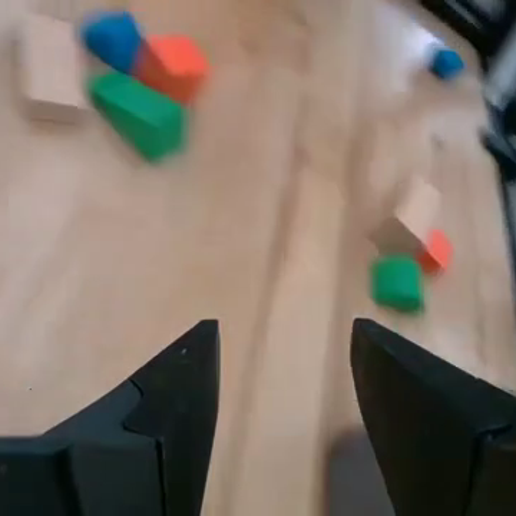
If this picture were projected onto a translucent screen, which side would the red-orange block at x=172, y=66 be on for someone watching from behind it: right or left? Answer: right
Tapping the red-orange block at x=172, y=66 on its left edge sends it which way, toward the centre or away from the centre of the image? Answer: toward the centre
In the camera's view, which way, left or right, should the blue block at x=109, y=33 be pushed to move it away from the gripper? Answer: left
